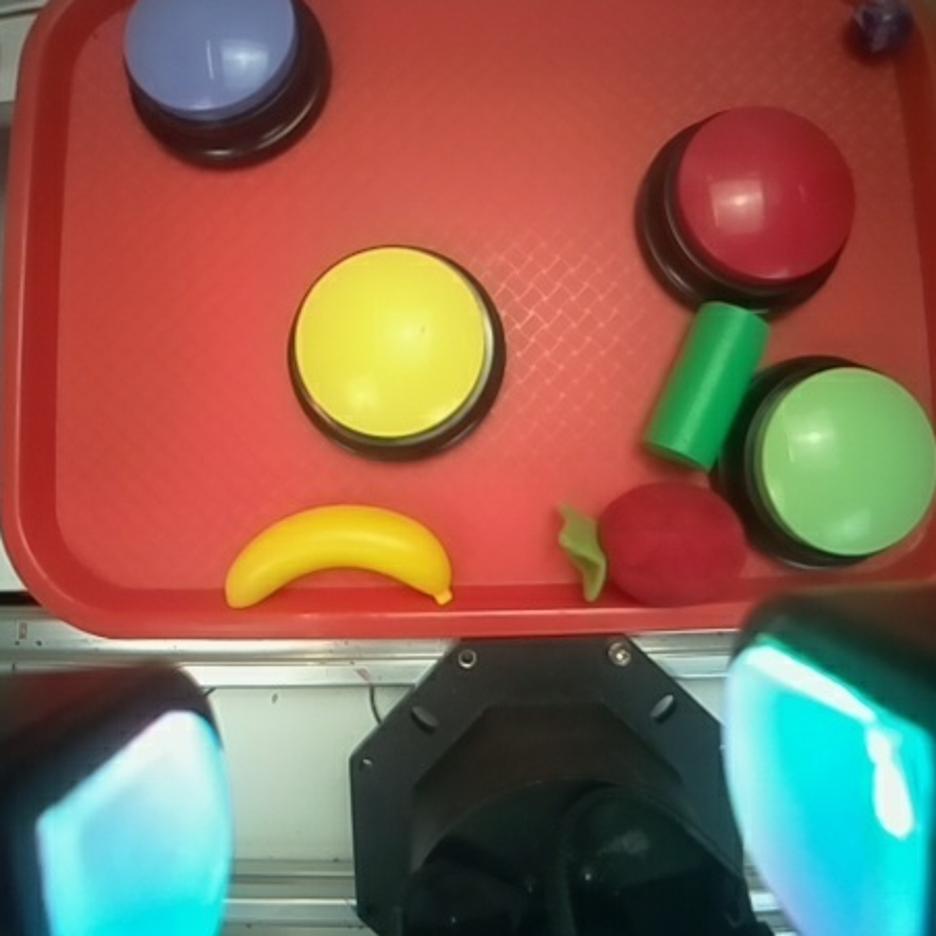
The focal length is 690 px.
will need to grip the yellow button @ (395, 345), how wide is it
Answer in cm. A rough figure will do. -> 7 centimetres.
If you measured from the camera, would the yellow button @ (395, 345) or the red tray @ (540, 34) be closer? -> The yellow button.
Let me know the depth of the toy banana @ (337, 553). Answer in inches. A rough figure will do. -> 10 inches.
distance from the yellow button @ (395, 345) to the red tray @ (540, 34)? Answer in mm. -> 162 millimetres.
